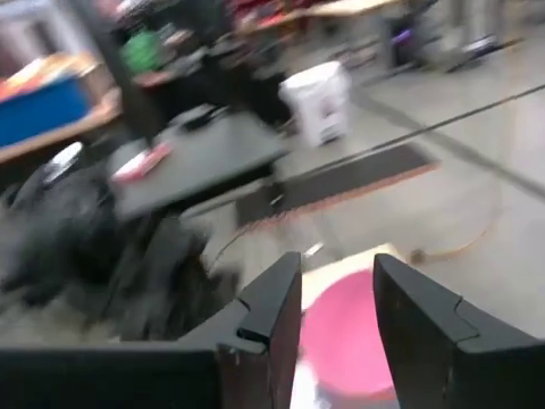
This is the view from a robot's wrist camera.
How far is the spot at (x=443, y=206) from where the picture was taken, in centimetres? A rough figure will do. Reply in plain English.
The depth of the spot at (x=443, y=206) is 205 cm.
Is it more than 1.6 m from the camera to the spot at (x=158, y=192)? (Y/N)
N
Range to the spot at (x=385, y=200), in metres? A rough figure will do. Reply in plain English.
Relative to the camera, the spot at (x=385, y=200) sits at a depth of 2.26 m.
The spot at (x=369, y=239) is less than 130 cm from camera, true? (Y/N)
N
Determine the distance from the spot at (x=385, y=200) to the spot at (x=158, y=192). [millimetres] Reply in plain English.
Between the spot at (x=385, y=200) and the spot at (x=158, y=192), the distance is 1682 mm.
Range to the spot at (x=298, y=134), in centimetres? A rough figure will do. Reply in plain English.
The spot at (x=298, y=134) is at a depth of 351 cm.
